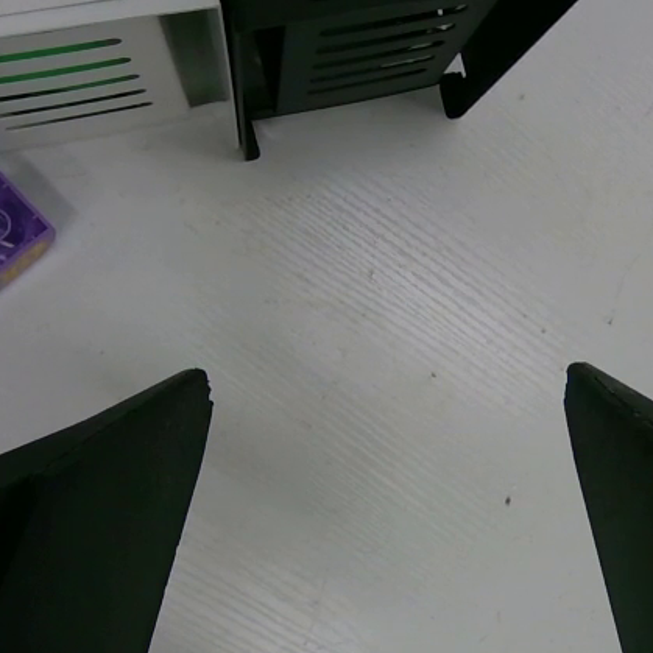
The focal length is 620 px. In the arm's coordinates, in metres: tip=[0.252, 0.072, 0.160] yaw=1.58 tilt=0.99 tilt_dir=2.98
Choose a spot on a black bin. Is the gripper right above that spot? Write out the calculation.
Black bin: pixel (348, 11)
Going straight down, the gripper lands at: (323, 370)
Offset right in the picture ≈ -0.009 m (measured in the arm's xy plane; from this camera angle, the point appears right of the landing spot)
Offset up in the picture ≈ 0.096 m
Picture right, in the arm's axes = (cos(yaw), sin(yaw)) = (cos(1.58), sin(1.58)) = (-0.009, 1.000)
Picture up, in the arm's axes = (-sin(yaw), cos(yaw)) = (-1.000, -0.009)
Move = offset right × picture right + offset up × picture up = -0.009 × (-0.009, 1.000) + 0.096 × (-1.000, -0.009) = (-0.096, -0.010) m
Target = tip + move = (0.252, 0.072) + (-0.096, -0.010) = (0.156, 0.062) m
Distance to move = √((-0.096)² + (-0.010)²) = 0.097 m
Lined up (within 0.02 m)? 0.097 ≥ 0.02, so no
